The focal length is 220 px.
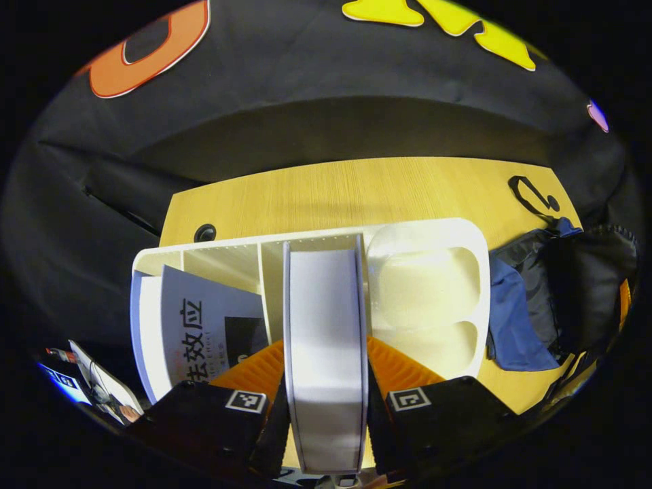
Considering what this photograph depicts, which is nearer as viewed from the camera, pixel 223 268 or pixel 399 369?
pixel 399 369

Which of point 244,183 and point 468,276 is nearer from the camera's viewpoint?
point 468,276

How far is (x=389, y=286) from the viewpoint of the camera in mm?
156

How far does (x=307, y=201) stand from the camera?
1.288 feet

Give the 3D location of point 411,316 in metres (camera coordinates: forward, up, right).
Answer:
(0.146, -0.061, 0.064)

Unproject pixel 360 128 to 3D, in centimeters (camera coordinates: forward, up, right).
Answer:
(32.8, 23.2, 6.1)

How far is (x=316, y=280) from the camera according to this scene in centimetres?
10.6

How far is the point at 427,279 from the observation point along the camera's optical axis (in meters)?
0.157

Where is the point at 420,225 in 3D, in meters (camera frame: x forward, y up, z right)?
(0.151, 0.016, 0.070)

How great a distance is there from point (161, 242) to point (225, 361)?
1.365ft

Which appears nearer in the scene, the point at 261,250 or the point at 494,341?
the point at 261,250

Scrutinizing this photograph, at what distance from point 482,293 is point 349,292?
11.7 centimetres

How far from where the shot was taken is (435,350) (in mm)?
145

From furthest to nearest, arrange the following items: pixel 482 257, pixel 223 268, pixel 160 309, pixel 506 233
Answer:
pixel 506 233, pixel 223 268, pixel 482 257, pixel 160 309

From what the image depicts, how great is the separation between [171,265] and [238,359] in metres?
0.134

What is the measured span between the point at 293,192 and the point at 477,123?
1.325 ft

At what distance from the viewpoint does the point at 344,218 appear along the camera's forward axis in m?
0.372

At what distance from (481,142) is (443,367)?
48.9cm

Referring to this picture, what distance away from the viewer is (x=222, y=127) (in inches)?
11.28

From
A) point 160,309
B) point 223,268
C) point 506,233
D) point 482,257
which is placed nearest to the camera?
point 160,309

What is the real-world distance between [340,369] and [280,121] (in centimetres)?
37.4

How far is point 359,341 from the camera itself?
9.3 cm

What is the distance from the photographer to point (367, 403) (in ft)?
0.239
